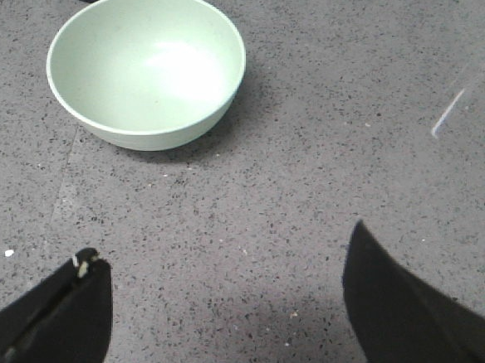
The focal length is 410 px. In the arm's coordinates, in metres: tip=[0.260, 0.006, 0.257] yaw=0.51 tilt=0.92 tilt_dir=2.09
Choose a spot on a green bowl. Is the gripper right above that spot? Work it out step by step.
Green bowl: pixel (146, 64)
Spot straight below the gripper: (230, 348)
Error right in the picture ≈ -0.063 m
Error up in the picture ≈ 0.215 m
Picture right, in the arm's axes = (cos(yaw), sin(yaw)) = (cos(0.51), sin(0.51)) = (0.873, 0.488)
Picture up, in the arm's axes = (-sin(yaw), cos(yaw)) = (-0.488, 0.873)
Move = error right × picture right + error up × picture up = -0.063 × (0.873, 0.488) + 0.215 × (-0.488, 0.873) = (-0.160, 0.157) m
Goal = tip + move = (0.260, 0.006) + (-0.160, 0.157) = (0.100, 0.163) m
Length of the move = √((-0.160)² + 0.157²) = 0.224 m
Lined up (within 0.02 m)? 0.224 ≥ 0.02, so no
